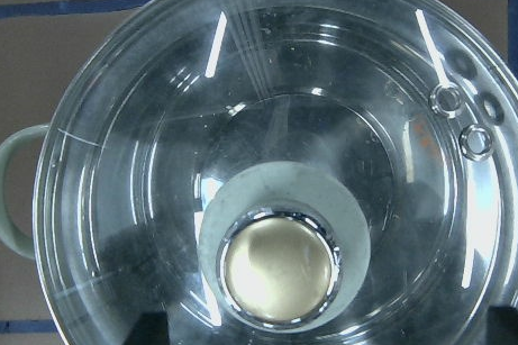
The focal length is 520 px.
Measured from the fingertips in the gripper frame, the lid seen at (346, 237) lies 1 cm right, 2 cm up and 3 cm forward.
